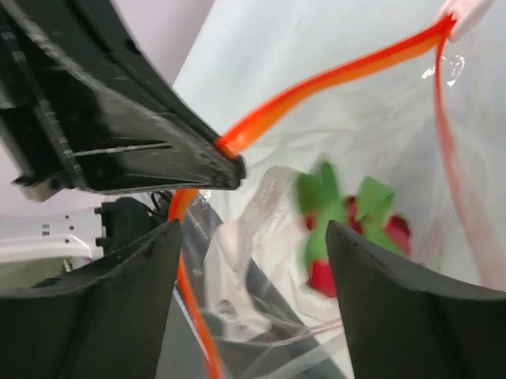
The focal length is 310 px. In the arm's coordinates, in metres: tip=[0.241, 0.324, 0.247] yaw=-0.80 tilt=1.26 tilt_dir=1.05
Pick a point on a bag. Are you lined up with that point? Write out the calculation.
Bag: at (378, 126)
Spot straight below the gripper: (404, 250)
Error right in the image ~ -0.011 m
Error up in the image ~ 0.141 m
Image right, in the arm's axes = (cos(yaw), sin(yaw)) = (cos(-0.80), sin(-0.80)) = (0.697, -0.717)
Image up, in the arm's axes = (-sin(yaw), cos(yaw)) = (0.717, 0.697)
Move = error right * image right + error up * image up = -0.011 * (0.697, -0.717) + 0.141 * (0.717, 0.697) = (0.093, 0.106) m
Goal = tip + move = (0.241, 0.324) + (0.093, 0.106) = (0.334, 0.430) m
Length of the move = sqrt(0.093**2 + 0.106**2) = 0.141 m
Lined up (within 0.02 m)? 0.141 >= 0.02, so no
